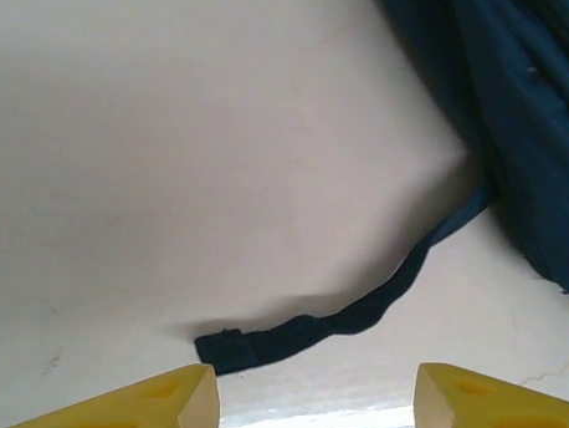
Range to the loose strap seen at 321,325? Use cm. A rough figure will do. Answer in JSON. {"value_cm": 19}
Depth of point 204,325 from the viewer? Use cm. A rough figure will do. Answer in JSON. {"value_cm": 18}
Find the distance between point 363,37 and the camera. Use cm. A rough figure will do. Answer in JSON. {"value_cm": 21}
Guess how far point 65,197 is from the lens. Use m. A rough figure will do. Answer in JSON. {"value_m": 0.17}
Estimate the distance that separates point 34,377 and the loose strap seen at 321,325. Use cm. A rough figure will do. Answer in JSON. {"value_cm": 10}
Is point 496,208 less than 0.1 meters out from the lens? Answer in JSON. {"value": false}
